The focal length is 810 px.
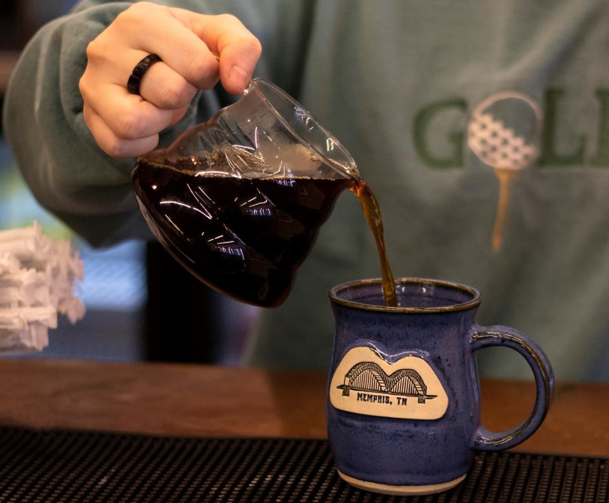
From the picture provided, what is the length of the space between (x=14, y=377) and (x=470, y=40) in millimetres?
711

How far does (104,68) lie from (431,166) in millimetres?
550

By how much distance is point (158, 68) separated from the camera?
0.62 meters

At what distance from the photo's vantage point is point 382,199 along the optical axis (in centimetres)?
111

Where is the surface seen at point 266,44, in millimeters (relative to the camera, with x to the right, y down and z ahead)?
(-52, -283, 1108)

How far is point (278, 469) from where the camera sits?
2.17ft

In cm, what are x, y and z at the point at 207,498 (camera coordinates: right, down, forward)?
(-7, 19, 61)

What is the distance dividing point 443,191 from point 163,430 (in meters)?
0.51

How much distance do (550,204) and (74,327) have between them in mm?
1569

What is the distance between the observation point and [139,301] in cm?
212

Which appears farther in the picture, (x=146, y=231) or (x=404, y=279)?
(x=146, y=231)

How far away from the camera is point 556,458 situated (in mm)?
678

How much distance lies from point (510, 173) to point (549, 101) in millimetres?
106

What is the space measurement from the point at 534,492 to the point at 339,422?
6.2 inches

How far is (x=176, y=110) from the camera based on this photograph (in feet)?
2.17

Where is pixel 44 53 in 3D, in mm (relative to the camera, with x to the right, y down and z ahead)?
(-278, -211, 864)

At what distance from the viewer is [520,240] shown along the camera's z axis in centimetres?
109

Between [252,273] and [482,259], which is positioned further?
[482,259]

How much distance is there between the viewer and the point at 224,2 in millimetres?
1038

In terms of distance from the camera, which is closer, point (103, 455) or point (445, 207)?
point (103, 455)

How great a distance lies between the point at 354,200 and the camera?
1.12 meters

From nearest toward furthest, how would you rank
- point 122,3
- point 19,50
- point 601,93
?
point 122,3
point 601,93
point 19,50

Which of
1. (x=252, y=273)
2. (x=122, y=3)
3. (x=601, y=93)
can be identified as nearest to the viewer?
(x=252, y=273)
